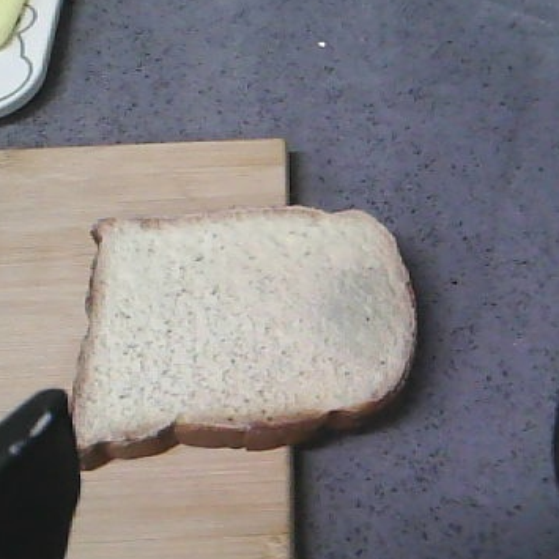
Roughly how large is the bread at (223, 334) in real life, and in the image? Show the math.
True size: about 13.8 cm
Edges: (82, 345), (415, 321)
Size in pixels = sqrt((415 - 82)^2 + (345 - 321)^2) = 334 px
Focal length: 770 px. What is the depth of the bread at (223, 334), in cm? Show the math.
Depth = focal length * true size / size in pixels = 770 * 13.8 / 334 = 31.8 cm
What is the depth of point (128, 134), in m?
0.434
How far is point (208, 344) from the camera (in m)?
0.321
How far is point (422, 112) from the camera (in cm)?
43.4
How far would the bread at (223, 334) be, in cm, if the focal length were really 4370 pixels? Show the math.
Depth = focal length * true size / size in pixels = 4370 * 13.8 / 334 = 180.6 cm
